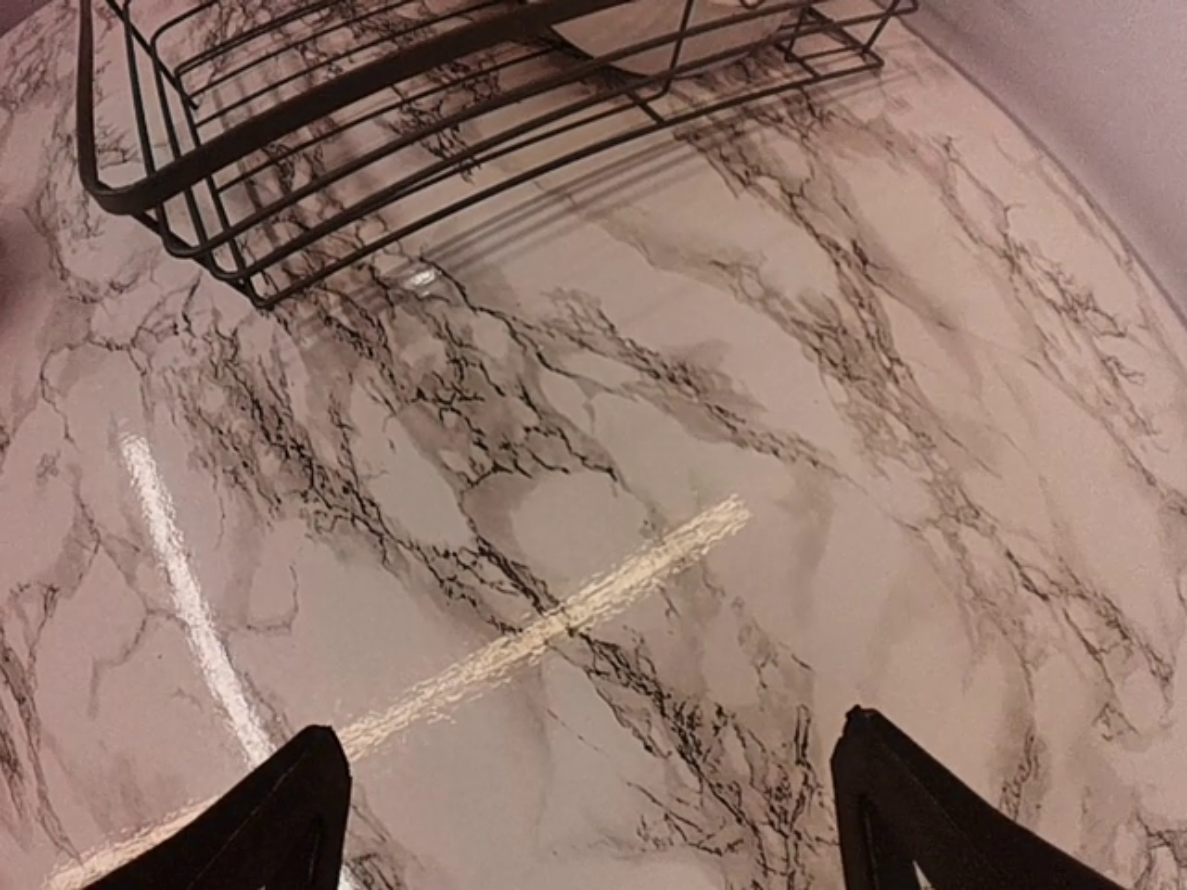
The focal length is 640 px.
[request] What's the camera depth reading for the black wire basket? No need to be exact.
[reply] approximately 279 millimeters
